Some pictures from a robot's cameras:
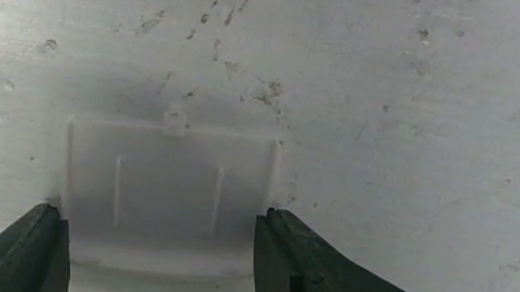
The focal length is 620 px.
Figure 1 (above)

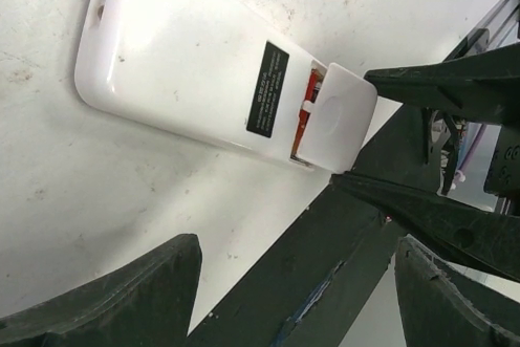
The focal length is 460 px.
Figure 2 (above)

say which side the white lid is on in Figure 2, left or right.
right
